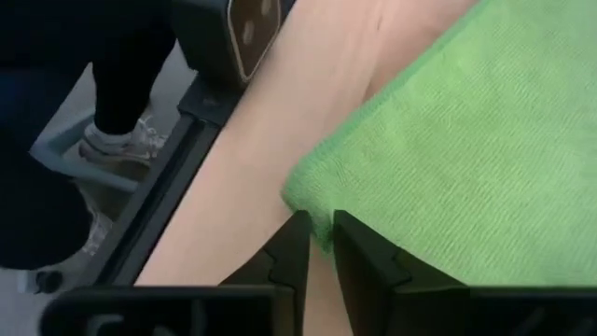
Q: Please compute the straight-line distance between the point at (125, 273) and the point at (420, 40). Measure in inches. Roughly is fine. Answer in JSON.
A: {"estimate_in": 7}
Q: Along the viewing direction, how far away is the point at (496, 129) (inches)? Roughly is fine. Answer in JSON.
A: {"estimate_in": 6}
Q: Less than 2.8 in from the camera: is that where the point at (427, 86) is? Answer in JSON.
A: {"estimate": false}
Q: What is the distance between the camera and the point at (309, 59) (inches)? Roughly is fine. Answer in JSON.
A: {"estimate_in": 6}
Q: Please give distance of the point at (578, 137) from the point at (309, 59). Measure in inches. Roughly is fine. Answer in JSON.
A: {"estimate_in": 5}
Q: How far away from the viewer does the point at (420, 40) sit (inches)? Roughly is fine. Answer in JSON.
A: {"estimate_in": 7}
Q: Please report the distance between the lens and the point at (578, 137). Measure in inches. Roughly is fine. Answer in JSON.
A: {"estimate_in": 6}
